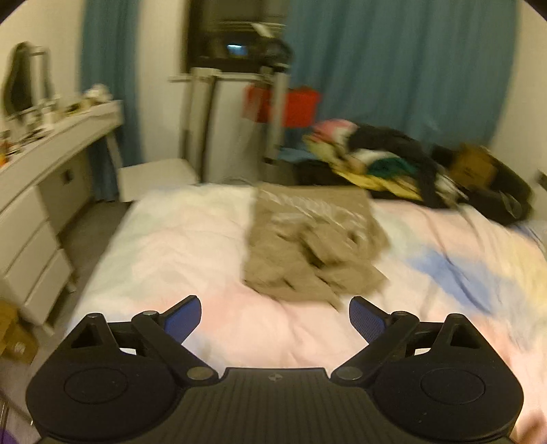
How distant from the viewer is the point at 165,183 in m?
1.20

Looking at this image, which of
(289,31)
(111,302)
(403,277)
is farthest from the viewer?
(289,31)

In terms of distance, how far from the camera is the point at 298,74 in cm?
127.4

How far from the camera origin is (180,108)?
1.59 meters

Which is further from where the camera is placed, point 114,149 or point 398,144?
point 114,149

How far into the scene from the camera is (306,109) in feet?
3.60

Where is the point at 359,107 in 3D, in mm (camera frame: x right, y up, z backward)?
(512, 795, -1367)

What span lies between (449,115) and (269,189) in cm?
147.3

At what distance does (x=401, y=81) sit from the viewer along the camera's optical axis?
120.3cm

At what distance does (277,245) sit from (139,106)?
5.935 feet

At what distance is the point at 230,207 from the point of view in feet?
2.06

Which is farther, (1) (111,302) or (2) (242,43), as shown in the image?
(2) (242,43)

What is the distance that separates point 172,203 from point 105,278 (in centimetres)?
27.5

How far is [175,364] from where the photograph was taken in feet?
0.21

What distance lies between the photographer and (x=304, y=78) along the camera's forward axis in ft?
4.22

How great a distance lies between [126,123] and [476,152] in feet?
8.42

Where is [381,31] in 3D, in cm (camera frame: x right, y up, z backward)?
(61.6, 120.1, -102.7)

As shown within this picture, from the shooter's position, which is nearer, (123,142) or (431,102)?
(431,102)

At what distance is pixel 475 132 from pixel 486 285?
142.5cm

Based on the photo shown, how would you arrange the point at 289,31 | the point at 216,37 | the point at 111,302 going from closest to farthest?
the point at 111,302
the point at 289,31
the point at 216,37

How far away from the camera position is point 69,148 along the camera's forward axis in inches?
37.18

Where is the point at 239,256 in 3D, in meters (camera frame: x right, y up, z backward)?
(-0.073, -0.040, -0.510)

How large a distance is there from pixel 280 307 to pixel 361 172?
3.041 ft
